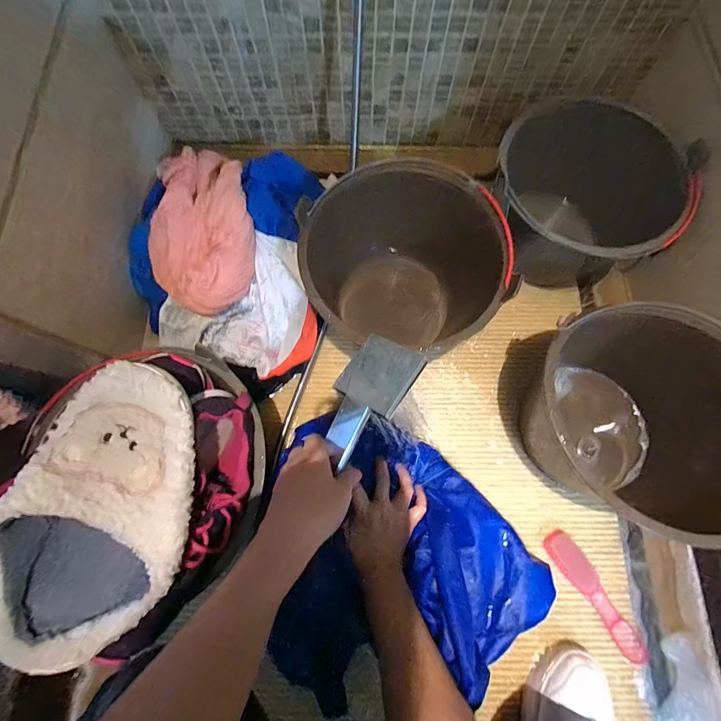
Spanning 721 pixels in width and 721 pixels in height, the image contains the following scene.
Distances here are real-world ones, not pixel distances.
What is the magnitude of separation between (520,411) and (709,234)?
1.169 ft

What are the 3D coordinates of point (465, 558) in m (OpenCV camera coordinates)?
(0.136, 0.256, 0.467)

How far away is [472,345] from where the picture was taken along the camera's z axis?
24.44 inches

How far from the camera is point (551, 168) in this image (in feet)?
1.977

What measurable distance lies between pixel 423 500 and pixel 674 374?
422 mm

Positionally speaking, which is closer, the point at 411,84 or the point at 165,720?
the point at 165,720

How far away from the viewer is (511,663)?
20.31 inches

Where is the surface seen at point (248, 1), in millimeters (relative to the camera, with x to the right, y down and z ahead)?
(-162, -521, 521)

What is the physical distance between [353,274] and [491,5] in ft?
1.427

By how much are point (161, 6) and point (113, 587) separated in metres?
0.756

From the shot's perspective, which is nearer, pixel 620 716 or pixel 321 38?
pixel 620 716

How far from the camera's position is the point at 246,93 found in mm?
654

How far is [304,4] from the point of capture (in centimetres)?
52.4

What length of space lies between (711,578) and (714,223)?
1.625 ft

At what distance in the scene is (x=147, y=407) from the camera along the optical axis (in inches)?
13.49

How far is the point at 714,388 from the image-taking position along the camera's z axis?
19.48 inches

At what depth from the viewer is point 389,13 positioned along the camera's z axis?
53.5 cm

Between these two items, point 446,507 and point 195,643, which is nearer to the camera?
point 195,643

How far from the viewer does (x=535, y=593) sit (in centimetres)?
46.9

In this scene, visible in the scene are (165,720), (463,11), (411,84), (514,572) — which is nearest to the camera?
(165,720)

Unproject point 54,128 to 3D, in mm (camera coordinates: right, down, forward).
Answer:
(-394, -298, 462)

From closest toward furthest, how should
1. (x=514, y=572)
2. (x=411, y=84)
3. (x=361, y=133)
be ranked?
1. (x=514, y=572)
2. (x=411, y=84)
3. (x=361, y=133)

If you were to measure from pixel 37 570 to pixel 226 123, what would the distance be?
0.768 m
